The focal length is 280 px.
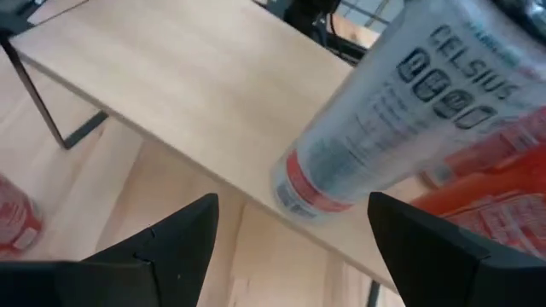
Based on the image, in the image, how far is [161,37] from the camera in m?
0.23

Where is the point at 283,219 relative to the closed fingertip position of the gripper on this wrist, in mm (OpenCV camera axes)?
(-2, 28, 89)

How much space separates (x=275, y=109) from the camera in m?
0.24

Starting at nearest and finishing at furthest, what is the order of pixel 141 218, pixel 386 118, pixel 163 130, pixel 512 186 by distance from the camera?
1. pixel 386 118
2. pixel 512 186
3. pixel 163 130
4. pixel 141 218

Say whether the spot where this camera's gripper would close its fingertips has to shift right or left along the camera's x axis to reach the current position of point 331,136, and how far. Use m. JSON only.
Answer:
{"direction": "right", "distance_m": 0.021}

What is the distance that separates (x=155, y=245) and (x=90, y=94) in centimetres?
16.9

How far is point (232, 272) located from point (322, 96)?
0.688 ft

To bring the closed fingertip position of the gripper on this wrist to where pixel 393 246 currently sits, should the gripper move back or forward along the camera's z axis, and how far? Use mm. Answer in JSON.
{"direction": "back", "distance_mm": 21}

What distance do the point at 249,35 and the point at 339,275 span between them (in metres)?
0.29

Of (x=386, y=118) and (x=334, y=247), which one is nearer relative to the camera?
(x=386, y=118)

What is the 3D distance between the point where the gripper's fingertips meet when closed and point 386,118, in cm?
5.1

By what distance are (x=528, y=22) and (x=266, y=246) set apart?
0.30 m

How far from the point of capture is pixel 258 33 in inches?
10.91

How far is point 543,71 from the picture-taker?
82 millimetres

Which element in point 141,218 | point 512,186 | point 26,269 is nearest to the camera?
point 26,269

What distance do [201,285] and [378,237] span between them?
0.06 m

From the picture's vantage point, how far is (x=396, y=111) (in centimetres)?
11.2

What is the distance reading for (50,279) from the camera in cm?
3.5

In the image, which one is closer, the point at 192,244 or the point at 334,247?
the point at 192,244

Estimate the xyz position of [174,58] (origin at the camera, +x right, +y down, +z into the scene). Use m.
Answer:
(-0.080, -0.079, 0.226)

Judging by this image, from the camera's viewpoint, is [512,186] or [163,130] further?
[163,130]

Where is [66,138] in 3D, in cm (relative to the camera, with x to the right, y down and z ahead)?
(-23.0, -1.7, 30.8)

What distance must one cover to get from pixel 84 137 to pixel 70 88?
0.486ft

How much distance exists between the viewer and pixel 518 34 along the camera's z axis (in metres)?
0.08

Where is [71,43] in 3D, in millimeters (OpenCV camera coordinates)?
(-147, -82, 201)

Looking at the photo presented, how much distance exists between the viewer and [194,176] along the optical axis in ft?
1.11

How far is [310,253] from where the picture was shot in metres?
0.34
